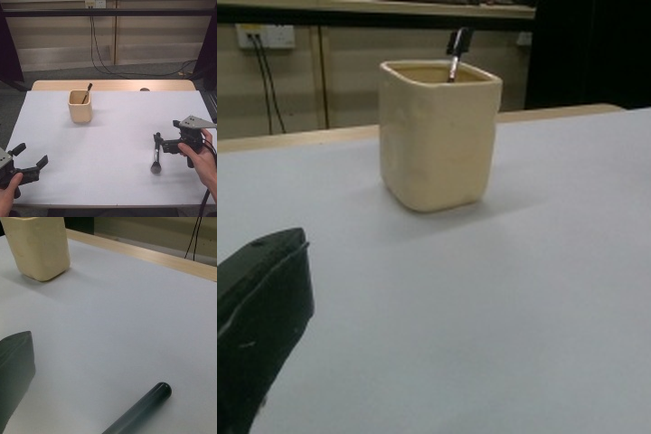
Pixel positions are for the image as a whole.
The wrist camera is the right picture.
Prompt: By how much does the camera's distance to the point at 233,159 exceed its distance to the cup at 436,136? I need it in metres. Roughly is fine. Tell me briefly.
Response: 0.11 m.

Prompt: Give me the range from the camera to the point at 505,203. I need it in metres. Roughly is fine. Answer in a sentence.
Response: Its depth is about 0.36 m.

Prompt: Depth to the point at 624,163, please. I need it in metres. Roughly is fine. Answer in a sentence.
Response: The depth is 0.46 m.

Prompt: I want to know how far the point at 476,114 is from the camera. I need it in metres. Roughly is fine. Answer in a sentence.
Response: The point at 476,114 sits about 0.30 m away.

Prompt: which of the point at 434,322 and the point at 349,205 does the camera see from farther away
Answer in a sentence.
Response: I think the point at 349,205.

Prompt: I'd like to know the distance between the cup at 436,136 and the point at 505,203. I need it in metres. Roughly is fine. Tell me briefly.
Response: Roughly 0.10 m.

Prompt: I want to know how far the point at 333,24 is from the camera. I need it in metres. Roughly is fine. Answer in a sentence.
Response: The point at 333,24 sits about 1.03 m away.

